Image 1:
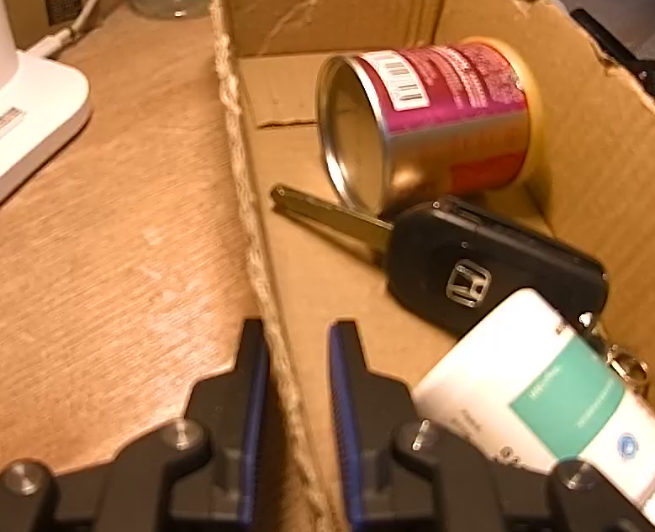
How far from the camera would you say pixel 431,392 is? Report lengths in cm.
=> About 10 cm.
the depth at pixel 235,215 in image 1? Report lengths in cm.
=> About 18 cm.
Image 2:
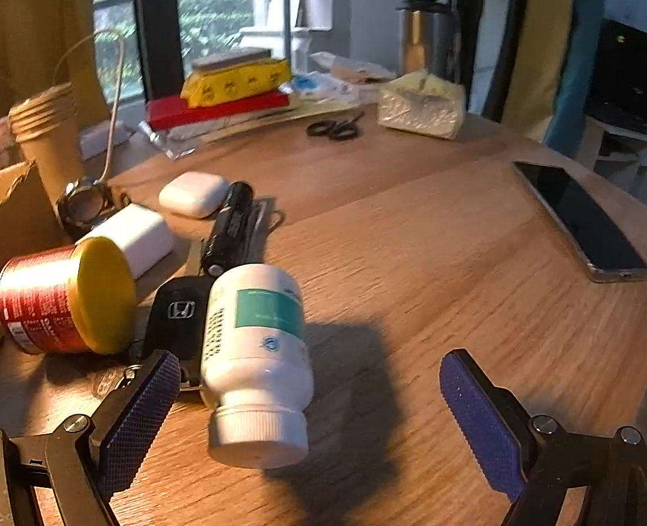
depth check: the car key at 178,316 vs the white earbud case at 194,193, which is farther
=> The white earbud case.
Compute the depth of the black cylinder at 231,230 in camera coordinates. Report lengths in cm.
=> About 20 cm.
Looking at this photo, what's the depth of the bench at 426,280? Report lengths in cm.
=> About 19 cm.
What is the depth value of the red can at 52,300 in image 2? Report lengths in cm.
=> About 11 cm.
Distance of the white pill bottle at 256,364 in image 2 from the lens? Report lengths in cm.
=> About 11 cm.
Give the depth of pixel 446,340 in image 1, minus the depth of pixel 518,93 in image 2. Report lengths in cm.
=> -64 cm.
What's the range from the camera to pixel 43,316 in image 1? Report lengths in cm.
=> About 14 cm.
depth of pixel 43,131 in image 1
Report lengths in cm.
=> About 17 cm.
